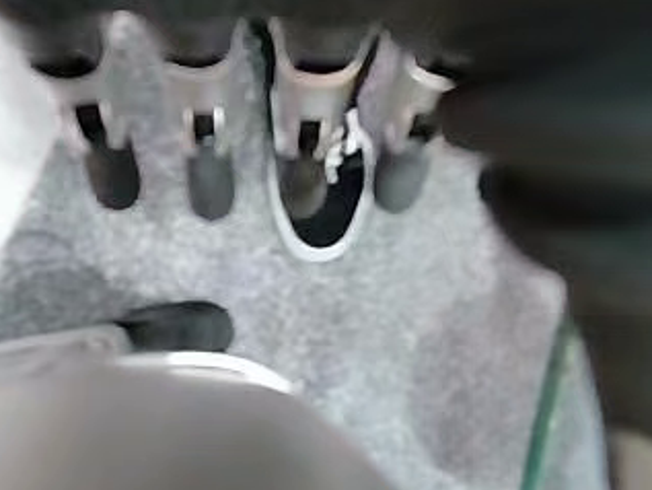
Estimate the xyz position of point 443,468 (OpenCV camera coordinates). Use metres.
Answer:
(0.126, 0.239, 0.670)

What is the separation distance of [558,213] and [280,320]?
1.856ft

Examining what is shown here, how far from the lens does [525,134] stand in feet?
0.299

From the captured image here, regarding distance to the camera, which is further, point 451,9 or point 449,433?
point 449,433

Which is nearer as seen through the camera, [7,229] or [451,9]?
[451,9]

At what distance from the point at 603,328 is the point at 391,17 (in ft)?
0.177

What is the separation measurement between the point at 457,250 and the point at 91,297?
38.4 centimetres

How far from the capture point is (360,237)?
0.679m

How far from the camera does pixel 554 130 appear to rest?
88 mm

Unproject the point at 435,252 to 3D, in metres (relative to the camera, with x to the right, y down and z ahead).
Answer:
(0.113, 0.010, 0.694)

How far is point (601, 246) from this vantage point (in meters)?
0.090

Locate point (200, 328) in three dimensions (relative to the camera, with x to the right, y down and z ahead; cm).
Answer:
(-12.2, 8.0, 60.2)

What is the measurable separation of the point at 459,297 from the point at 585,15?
0.630m

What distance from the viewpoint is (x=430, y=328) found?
684mm

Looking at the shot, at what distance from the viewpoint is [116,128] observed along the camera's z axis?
19.0 centimetres

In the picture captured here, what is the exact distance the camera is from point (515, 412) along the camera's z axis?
697mm

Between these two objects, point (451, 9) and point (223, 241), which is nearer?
point (451, 9)

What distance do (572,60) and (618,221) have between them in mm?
21

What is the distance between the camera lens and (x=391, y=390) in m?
0.666

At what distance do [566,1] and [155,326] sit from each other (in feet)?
1.788

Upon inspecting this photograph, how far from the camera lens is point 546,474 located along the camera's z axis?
69.2 cm
